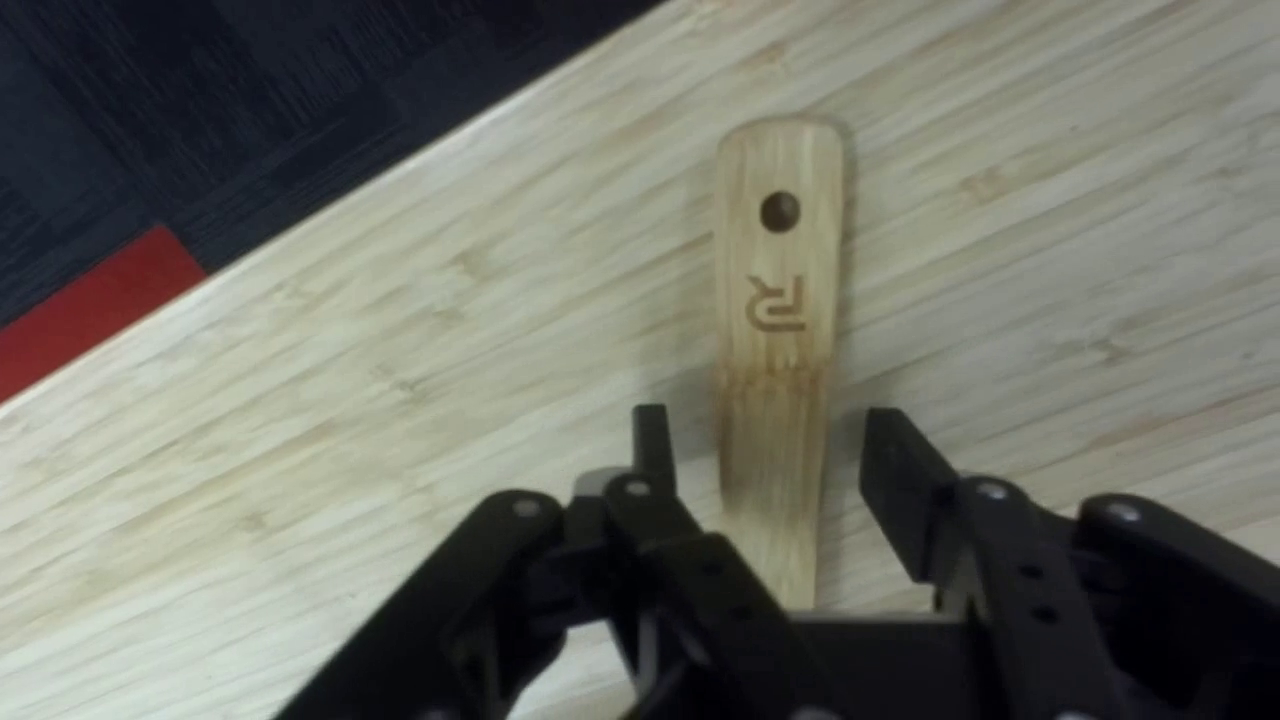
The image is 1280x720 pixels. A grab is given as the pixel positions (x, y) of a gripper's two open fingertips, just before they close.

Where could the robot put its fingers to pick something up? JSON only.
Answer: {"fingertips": [[664, 349], [875, 345]]}

